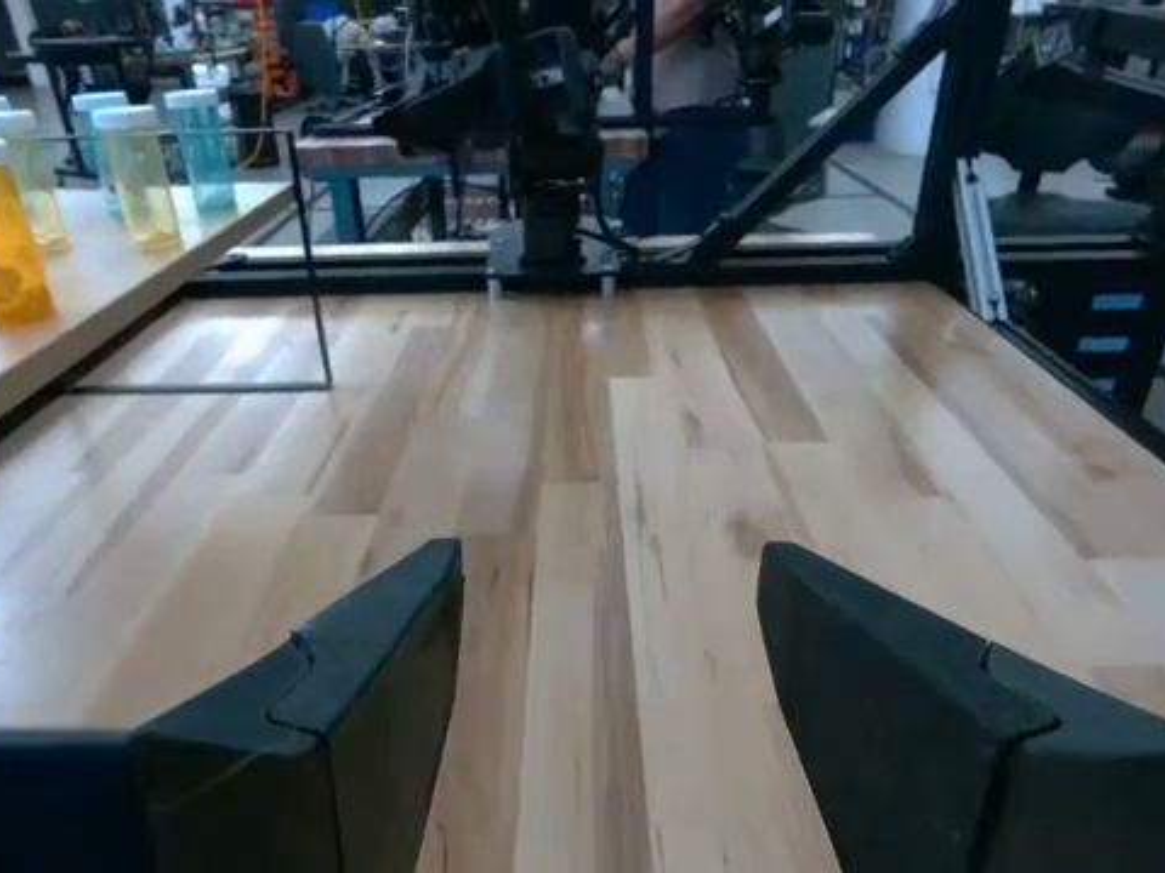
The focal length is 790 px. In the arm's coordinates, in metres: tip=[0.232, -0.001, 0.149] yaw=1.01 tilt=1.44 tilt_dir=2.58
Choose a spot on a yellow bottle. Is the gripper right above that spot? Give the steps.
Yellow bottle: at (10, 122)
Going straight down, the gripper lands: below the picture
Error right in the picture: about -0.250 m
Error up in the picture: about 0.283 m
Picture right, in the arm's axes = (cos(yaw), sin(yaw)) = (cos(1.01), sin(1.01)) = (0.532, 0.847)
Picture up, in the arm's axes = (-sin(yaw), cos(yaw)) = (-0.847, 0.532)
Move = error right * picture right + error up * picture up = -0.250 * (0.532, 0.847) + 0.283 * (-0.847, 0.532) = (-0.373, -0.061) m
New position = tip + move = (0.232, -0.001) + (-0.373, -0.061) = (-0.141, -0.062) m
Length of the move = sqrt((-0.373)^2 + (-0.061)^2) = 0.378 m
Lined up (within 0.02 m)? 0.378 >= 0.02, so no
